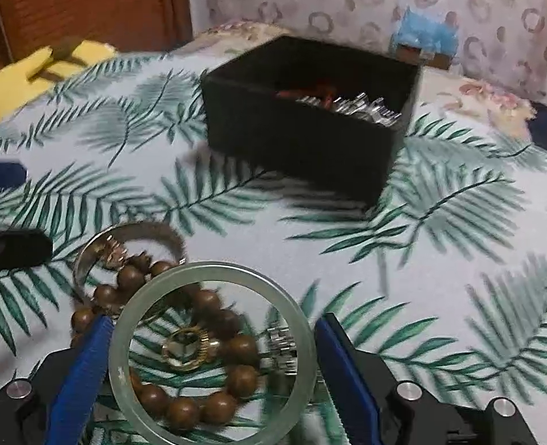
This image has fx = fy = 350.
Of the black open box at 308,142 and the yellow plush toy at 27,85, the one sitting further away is the yellow plush toy.
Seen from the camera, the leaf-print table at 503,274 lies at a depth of 17.5 cm.
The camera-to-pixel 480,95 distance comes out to 106.2 cm.
